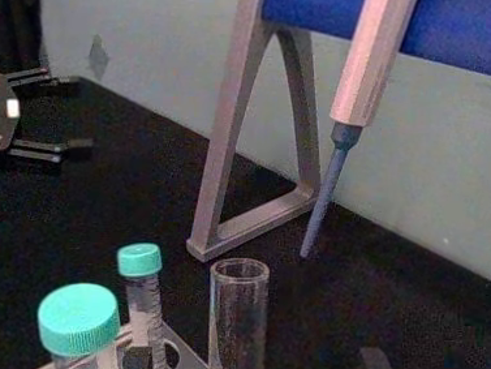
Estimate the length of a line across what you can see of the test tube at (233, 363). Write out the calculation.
True size ≈ 1.7 cm
Opposite edges: (208, 363), (263, 365)
Apparent size = √((263 − 208)² + (365 − 363)²) = 55 px
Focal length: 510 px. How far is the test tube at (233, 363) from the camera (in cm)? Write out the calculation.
Distance = focal length × true size / apparent size = 510 × 1.7 / 55 = 15.8 cm
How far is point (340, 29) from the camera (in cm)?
33.4
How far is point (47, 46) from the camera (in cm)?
98.5
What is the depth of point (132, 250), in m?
0.262
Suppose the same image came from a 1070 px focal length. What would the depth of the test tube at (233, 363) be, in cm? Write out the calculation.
Distance = focal length × true size / apparent size = 1070 × 1.7 / 55 = 33.1 cm
